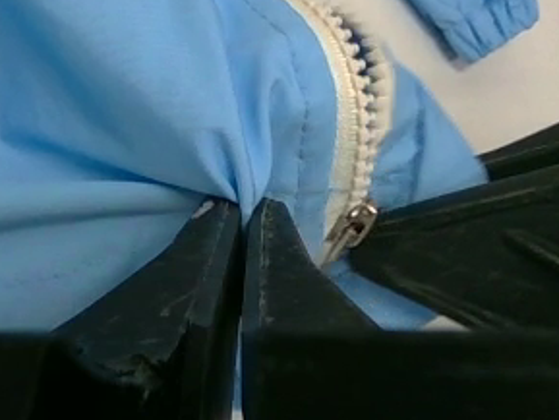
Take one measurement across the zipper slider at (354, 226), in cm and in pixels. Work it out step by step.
Real size ≈ 1.5 cm
Endpoints: (326, 255), (375, 206)
Apparent size = √((375 − 326)² + (255 − 206)²) = 69 px
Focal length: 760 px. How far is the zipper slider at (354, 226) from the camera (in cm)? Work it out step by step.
Depth = focal length × real size / apparent size = 760 × 1.5 / 69 = 16.5 cm
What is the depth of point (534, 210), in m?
0.171
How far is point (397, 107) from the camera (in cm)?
16.4
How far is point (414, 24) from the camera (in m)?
0.485
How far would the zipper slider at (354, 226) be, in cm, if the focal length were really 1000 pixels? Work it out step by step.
Depth = focal length × real size / apparent size = 1000 × 1.5 / 69 = 21.7 cm
